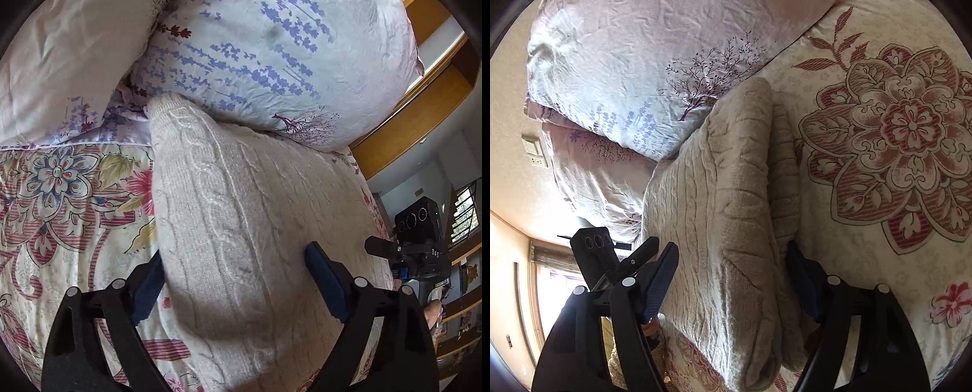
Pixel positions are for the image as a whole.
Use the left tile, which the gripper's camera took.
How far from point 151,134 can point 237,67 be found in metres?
0.090

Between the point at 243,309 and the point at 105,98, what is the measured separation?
16.3 centimetres

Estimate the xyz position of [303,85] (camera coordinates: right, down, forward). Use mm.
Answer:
(62, -109, 151)

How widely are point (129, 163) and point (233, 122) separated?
0.115 m

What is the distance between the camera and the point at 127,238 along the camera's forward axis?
0.343 ft

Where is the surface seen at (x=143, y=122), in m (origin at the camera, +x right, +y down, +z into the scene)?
(-0.089, -0.069, 0.146)

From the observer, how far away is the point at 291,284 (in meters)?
0.092

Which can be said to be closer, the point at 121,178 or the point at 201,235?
the point at 201,235

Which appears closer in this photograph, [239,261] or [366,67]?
[239,261]

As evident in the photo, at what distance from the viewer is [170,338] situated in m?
0.084

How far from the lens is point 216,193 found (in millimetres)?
92

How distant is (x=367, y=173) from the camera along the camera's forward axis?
130.4 cm

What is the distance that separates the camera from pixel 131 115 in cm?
13.3

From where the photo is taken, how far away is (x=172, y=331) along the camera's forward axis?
0.284ft

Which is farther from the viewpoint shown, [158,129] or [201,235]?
[158,129]

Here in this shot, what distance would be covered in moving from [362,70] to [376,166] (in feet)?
4.917

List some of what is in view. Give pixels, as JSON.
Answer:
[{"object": "floral bedspread", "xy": [60, 196]}, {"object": "folded cream cable-knit sweater", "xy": [241, 217]}]

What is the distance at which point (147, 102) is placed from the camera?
13.7 centimetres
